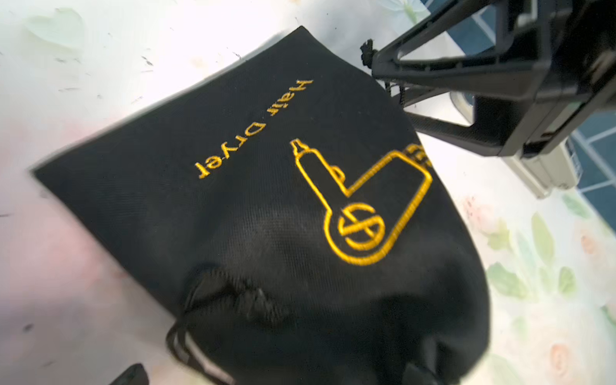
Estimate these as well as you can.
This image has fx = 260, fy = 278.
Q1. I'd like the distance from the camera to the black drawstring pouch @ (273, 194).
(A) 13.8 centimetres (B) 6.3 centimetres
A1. (A) 13.8 centimetres

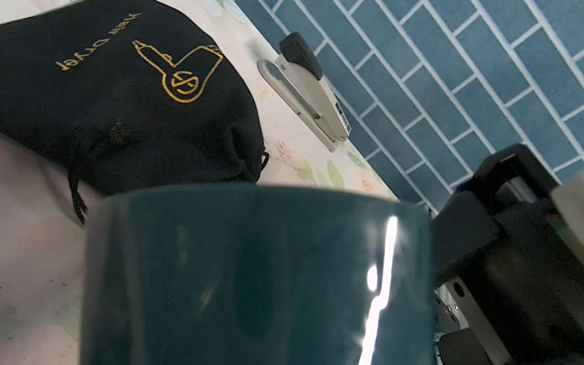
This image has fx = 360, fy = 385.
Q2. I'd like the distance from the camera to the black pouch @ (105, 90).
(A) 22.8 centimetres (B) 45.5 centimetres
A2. (A) 22.8 centimetres

